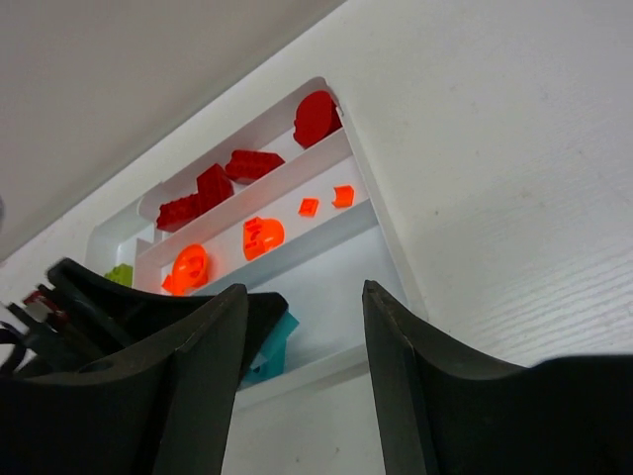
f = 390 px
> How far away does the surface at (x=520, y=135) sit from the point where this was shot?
11.0 inches.
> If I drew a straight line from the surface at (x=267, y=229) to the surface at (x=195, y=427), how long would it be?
11.0 inches.
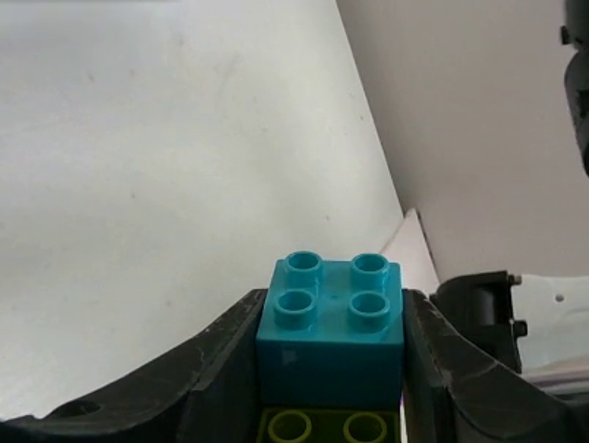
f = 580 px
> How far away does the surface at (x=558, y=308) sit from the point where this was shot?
16.3 inches.
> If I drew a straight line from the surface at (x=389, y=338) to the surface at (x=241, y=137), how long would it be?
12.9 inches.
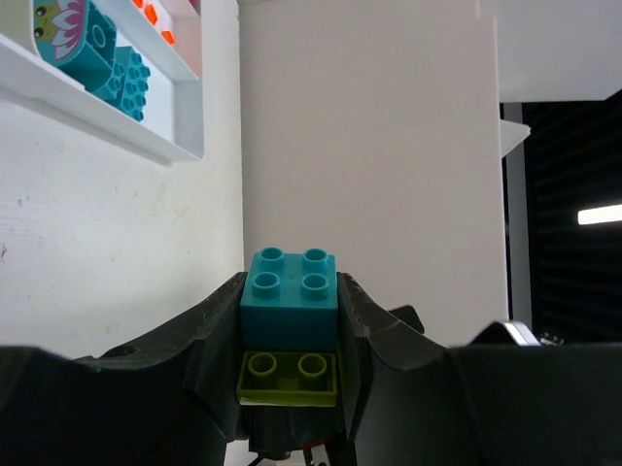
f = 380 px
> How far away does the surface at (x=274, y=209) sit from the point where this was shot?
32.1 inches.
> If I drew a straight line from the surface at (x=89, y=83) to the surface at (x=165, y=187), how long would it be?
7.5 inches.
